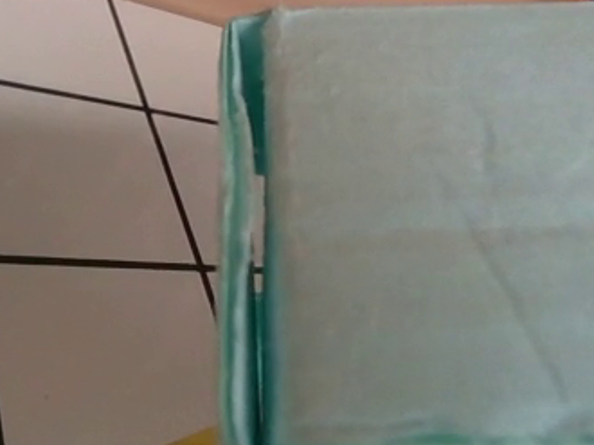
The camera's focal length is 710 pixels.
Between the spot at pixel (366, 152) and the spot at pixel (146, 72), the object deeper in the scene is the spot at pixel (146, 72).
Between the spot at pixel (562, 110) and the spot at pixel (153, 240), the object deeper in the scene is the spot at pixel (153, 240).
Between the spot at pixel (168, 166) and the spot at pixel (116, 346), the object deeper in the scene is the spot at pixel (168, 166).
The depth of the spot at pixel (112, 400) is 249 millimetres.
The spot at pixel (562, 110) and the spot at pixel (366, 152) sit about 17 millimetres from each other.
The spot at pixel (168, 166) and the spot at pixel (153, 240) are 51 millimetres apart.
